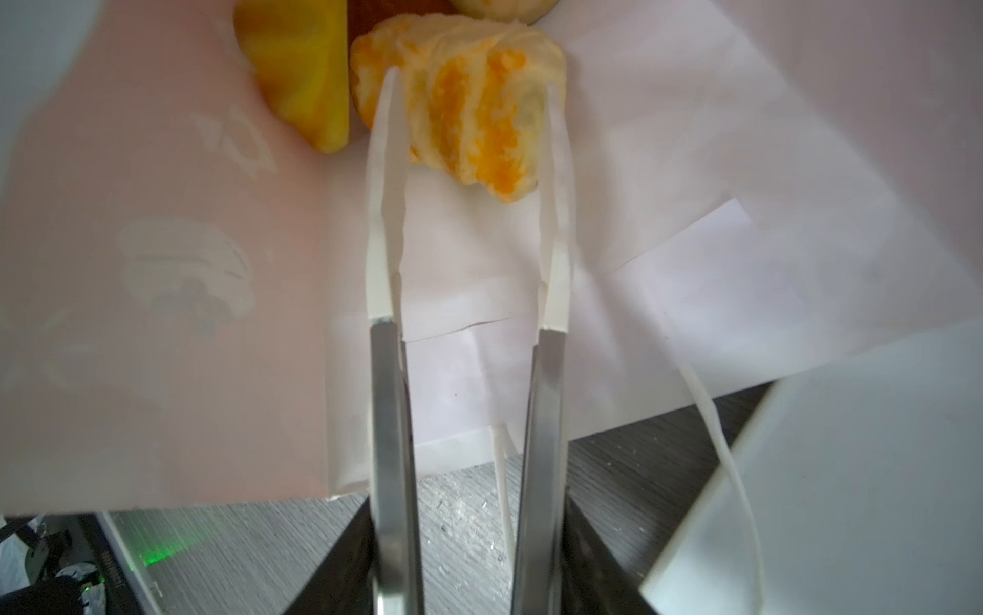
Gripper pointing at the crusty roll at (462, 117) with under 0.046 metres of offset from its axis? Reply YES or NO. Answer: NO
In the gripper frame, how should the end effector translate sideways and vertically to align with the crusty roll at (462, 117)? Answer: left by 0.001 metres, up by 0.090 metres
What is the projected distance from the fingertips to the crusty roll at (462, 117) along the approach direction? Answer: approx. 0.096 metres
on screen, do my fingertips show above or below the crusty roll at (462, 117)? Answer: below
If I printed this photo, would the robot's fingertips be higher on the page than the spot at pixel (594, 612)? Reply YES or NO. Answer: YES
